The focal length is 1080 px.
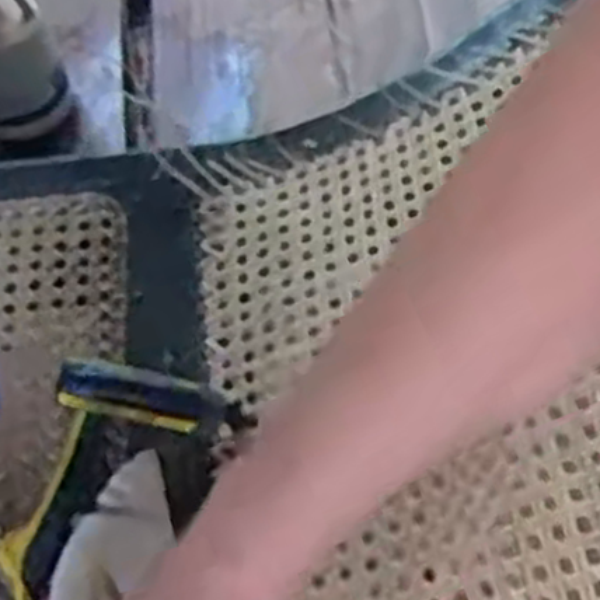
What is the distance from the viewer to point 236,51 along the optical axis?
172.9 centimetres

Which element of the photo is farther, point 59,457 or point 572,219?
point 59,457

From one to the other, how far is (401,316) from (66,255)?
0.308 m

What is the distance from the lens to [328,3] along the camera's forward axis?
5.735 feet

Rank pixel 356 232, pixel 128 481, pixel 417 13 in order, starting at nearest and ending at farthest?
pixel 128 481 < pixel 356 232 < pixel 417 13

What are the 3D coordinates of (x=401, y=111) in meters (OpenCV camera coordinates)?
(0.057, -0.106, 0.597)

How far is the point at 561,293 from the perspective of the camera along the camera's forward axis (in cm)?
32.6

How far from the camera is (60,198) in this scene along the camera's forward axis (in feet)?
2.062

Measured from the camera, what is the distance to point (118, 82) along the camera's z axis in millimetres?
1707

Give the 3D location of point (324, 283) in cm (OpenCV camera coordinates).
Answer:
(1.3, -0.9, 56.2)

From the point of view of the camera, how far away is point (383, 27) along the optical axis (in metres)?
1.722

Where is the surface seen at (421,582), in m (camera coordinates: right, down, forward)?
(0.051, 0.117, 0.453)

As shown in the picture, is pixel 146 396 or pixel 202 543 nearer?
pixel 202 543

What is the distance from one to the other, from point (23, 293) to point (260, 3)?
49.77 inches

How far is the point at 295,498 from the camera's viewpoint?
35.8 cm

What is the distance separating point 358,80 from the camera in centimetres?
167.8

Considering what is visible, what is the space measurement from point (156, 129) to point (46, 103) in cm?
17.4

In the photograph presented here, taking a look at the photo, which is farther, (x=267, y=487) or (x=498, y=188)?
(x=267, y=487)

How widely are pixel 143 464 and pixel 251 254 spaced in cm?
13.7

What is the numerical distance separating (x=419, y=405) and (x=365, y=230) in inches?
9.12

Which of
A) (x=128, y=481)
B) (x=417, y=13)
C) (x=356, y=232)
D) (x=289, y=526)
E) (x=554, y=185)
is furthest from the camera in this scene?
(x=417, y=13)

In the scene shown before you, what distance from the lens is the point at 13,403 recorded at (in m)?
0.553
